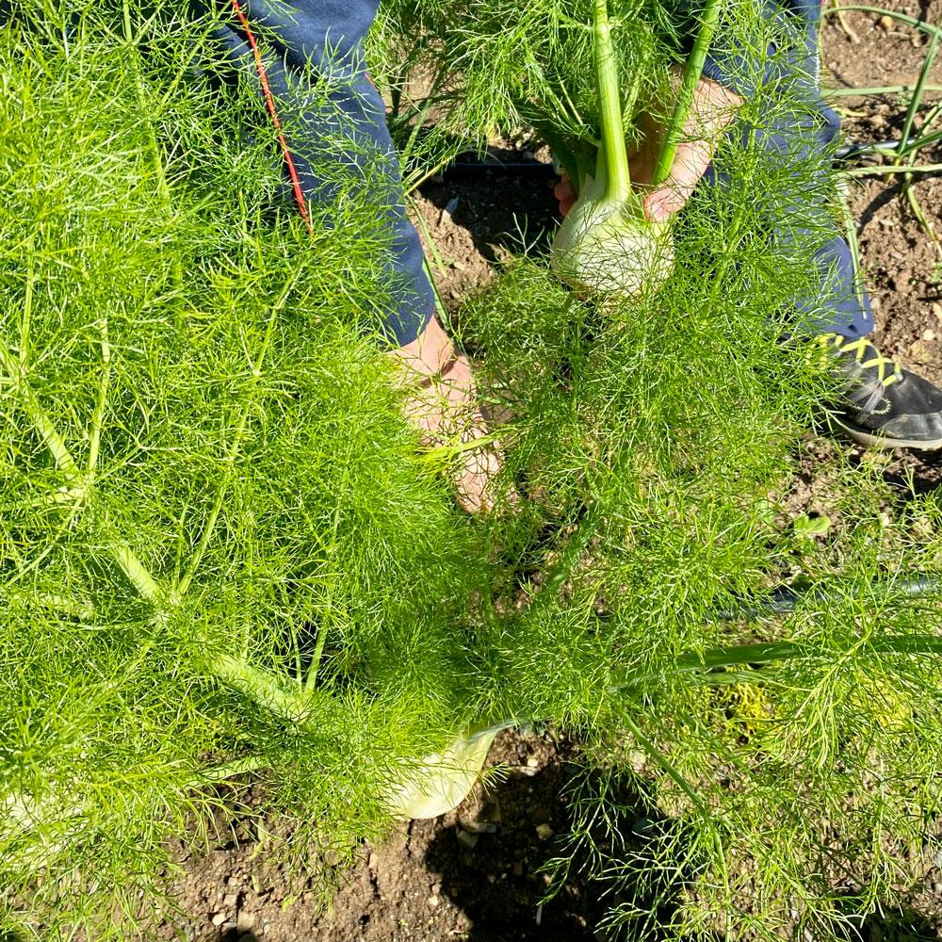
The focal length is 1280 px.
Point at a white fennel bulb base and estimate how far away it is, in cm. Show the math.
Position in the image: (612, 249)
Opposite edges: (556, 235), (673, 263)
Apparent span = √((673 - 556)² + (263 - 235)²) = 120 px
Physical span ≈ 9.5 cm
Distance from the camera = focal length · physical span / apparent span = 1280 · 9.5 / 120 = 101.3 cm
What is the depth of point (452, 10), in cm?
104.3
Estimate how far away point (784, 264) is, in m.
0.882
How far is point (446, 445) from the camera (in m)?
0.977
